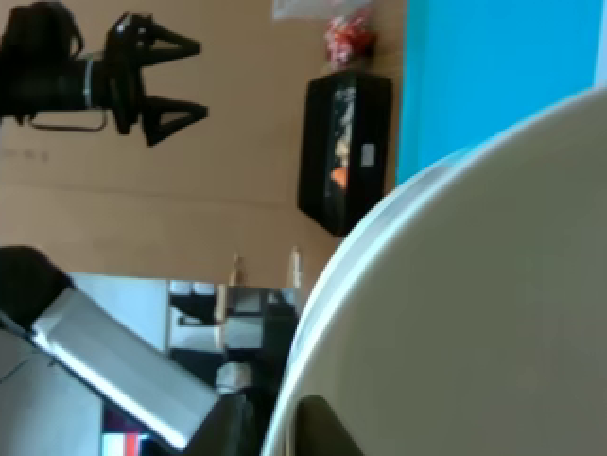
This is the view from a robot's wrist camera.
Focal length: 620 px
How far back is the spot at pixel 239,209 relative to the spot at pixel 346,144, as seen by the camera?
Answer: 0.435 m
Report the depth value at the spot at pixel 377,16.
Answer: 0.747 m
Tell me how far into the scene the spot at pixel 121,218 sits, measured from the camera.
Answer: 1.068 m
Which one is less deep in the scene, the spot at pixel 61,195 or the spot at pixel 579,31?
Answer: The spot at pixel 579,31
